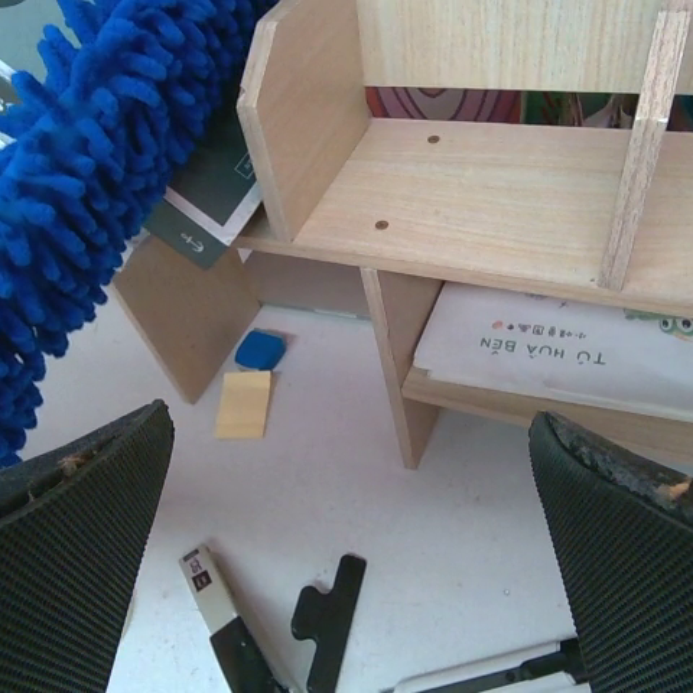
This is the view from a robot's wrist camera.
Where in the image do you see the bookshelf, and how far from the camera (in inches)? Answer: (x=503, y=188), 13.5 in
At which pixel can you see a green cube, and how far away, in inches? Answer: not in the image
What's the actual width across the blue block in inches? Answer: 2.1
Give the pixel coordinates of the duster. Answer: (x=41, y=246)
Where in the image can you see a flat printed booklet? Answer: (x=618, y=354)
